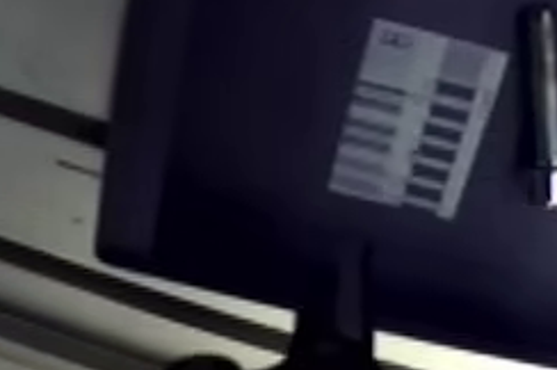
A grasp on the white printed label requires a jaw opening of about 36 mm.
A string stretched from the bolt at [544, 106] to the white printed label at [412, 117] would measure 35 mm.
